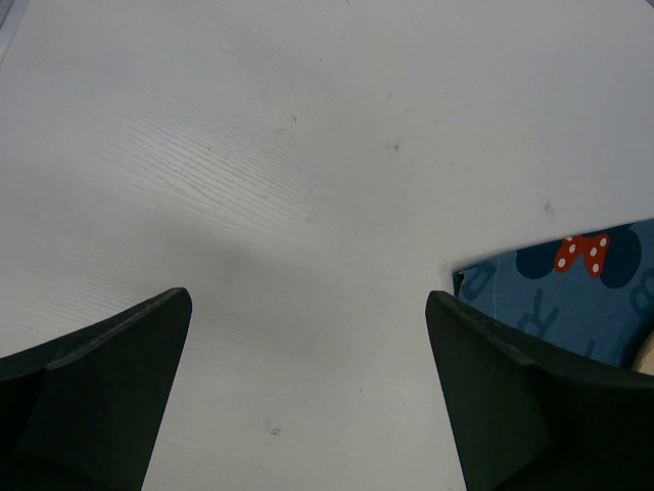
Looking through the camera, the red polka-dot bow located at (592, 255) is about 0.445 m away.
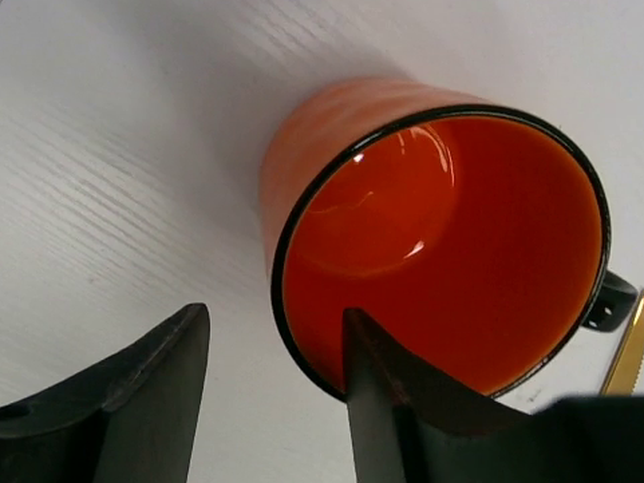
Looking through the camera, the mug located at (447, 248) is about 0.185 m away.
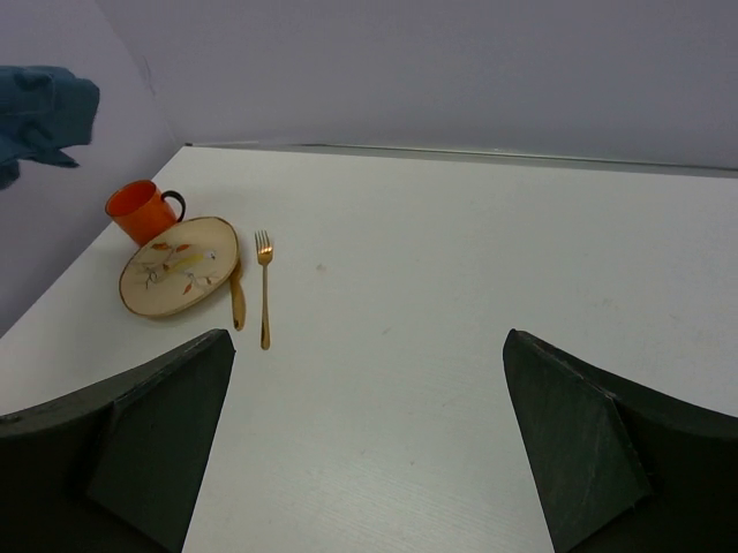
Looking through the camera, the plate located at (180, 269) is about 0.713 m away.
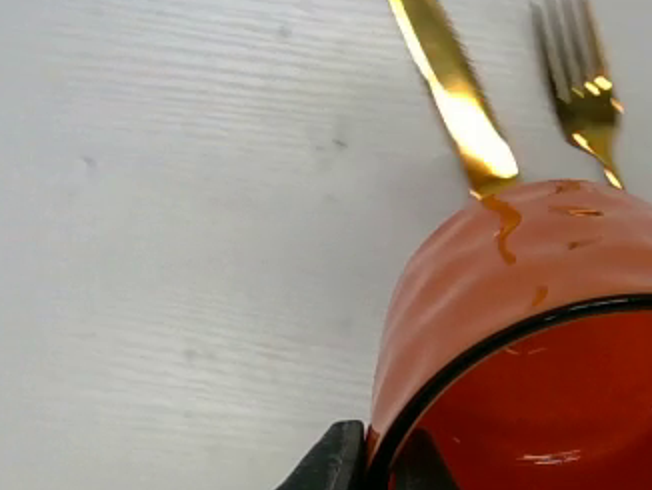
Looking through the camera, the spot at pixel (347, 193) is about 0.307 m away.
